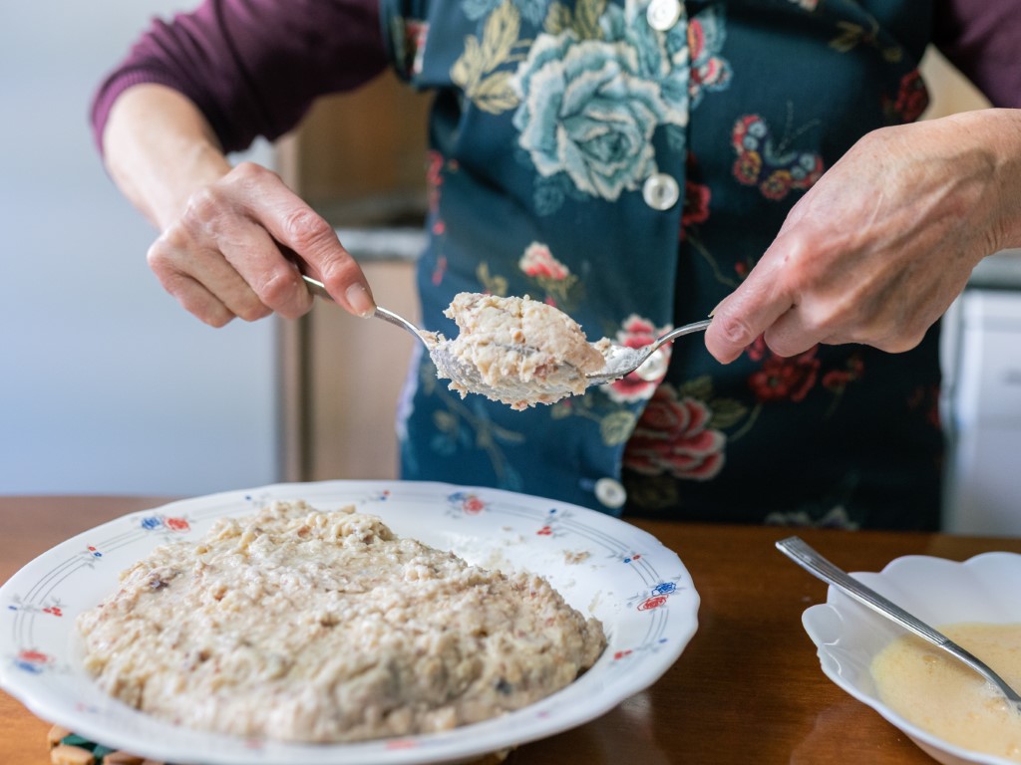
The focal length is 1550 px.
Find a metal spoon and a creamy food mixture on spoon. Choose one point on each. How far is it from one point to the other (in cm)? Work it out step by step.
Metal spoon: at (464, 368), depth ≈ 64.5 cm
Creamy food mixture on spoon: at (514, 350), depth ≈ 63.1 cm
Gap in the image plane ≈ 2.3 cm
Depth gap = 64.5 - 63.1 = 1.4 cm
Total distance = √(gap in the image plane² + depth gap²) = √(2.3² + 1.4²) = 2.7 cm
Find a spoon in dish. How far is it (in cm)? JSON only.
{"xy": [890, 611], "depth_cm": 58.4}
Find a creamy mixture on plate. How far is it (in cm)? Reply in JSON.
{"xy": [331, 631], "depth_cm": 54.3}
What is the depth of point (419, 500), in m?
0.69
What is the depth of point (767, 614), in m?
0.64
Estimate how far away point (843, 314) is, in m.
0.59
